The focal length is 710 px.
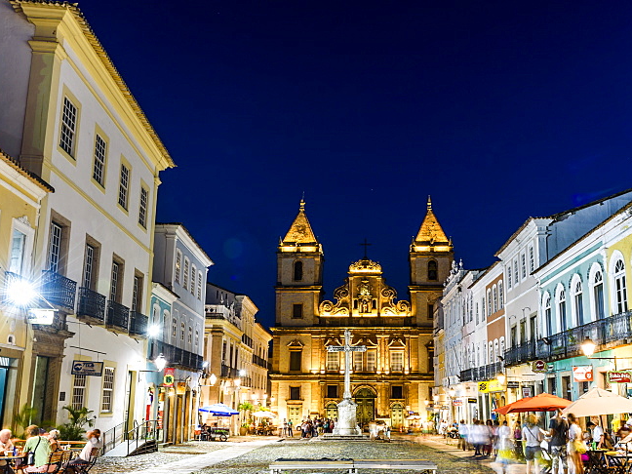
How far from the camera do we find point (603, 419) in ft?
71.2

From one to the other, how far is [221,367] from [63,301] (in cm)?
2662

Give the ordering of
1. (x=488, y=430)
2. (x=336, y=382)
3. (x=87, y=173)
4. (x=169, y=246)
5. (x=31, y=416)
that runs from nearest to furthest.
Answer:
(x=31, y=416), (x=87, y=173), (x=488, y=430), (x=169, y=246), (x=336, y=382)

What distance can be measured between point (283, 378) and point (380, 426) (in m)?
24.8

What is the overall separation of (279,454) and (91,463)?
1253 cm

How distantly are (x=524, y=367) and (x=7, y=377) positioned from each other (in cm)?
2194

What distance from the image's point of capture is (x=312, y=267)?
72378 mm

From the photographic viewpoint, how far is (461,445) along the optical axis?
1186 inches

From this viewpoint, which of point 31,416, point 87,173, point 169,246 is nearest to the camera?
point 31,416

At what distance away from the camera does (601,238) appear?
896 inches

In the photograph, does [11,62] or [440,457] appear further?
[440,457]

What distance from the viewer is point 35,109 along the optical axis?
1757cm

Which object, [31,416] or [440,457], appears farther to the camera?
[440,457]

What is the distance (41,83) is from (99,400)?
30.3 ft

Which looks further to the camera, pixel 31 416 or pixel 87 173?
pixel 87 173

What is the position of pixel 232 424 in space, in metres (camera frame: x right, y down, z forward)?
(-5.49, 12.45, 46.84)

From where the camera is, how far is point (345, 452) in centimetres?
2777

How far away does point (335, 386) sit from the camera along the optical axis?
6846cm

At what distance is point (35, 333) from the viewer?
16552 mm

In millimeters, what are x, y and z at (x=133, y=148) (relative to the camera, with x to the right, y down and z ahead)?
(-6251, -3015, 24925)

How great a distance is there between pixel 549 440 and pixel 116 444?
542 inches

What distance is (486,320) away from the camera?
39.0 meters

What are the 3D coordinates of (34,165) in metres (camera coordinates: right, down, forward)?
(-6.58, -1.67, 17.17)
